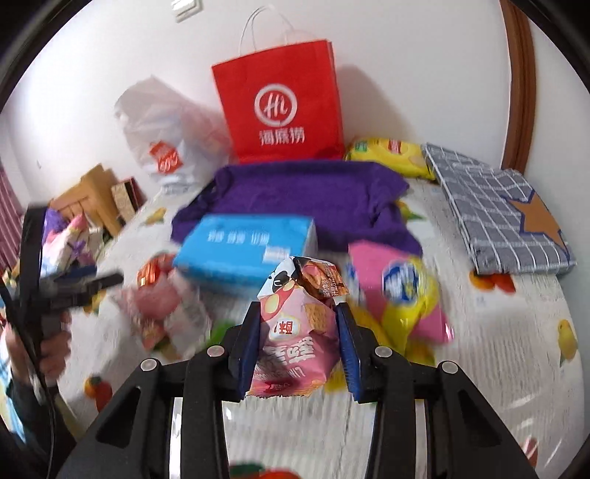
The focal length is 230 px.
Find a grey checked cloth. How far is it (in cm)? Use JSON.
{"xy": [480, 192], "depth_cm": 31.4}
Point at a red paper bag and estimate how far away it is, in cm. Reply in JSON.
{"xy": [279, 95], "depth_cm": 34.4}
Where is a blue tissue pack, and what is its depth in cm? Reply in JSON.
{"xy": [230, 253], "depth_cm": 23.1}
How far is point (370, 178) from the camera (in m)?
0.38
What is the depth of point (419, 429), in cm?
12.7
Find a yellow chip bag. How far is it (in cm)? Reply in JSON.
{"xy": [402, 157], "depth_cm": 39.7}
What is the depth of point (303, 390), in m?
0.09
